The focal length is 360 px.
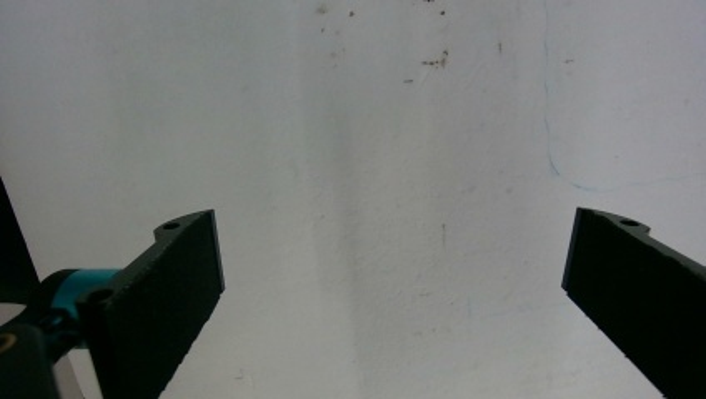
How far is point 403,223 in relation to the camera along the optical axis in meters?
0.211

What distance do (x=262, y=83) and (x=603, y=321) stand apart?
17.4cm

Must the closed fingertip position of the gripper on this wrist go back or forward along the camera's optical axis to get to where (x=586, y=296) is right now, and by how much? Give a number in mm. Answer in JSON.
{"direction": "back", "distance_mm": 22}

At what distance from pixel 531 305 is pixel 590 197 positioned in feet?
0.247

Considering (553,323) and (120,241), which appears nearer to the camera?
(120,241)

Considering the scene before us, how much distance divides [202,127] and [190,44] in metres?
0.042

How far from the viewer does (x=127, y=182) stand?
198 mm

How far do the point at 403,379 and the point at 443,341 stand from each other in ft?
0.122

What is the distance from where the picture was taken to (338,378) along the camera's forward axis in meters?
0.233

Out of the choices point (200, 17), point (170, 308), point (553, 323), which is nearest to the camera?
point (170, 308)

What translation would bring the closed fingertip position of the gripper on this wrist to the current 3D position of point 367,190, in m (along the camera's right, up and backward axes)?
(-0.001, 0.011, -0.093)

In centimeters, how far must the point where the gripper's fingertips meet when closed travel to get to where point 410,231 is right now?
10.4

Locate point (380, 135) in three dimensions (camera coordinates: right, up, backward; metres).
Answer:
(0.015, 0.035, -0.198)

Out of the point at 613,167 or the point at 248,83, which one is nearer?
the point at 248,83

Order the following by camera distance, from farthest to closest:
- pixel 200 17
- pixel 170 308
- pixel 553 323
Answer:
pixel 553 323, pixel 200 17, pixel 170 308

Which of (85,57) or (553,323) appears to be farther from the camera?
(553,323)

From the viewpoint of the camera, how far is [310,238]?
0.690 feet

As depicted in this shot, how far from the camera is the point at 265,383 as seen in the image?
231 millimetres

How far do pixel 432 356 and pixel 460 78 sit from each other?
0.562ft

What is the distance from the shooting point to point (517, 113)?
0.200m

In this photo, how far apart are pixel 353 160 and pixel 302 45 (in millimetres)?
65

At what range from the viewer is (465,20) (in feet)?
0.613

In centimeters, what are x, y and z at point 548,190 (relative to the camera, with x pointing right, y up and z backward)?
(11.5, 0.5, -21.1)

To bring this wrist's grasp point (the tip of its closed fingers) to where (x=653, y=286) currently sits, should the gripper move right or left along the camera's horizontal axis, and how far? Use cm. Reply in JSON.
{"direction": "right", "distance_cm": 5.1}

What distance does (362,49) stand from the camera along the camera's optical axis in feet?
0.616

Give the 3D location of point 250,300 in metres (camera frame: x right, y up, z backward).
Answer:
(-0.061, -0.061, -0.218)

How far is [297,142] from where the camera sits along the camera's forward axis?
0.647 ft
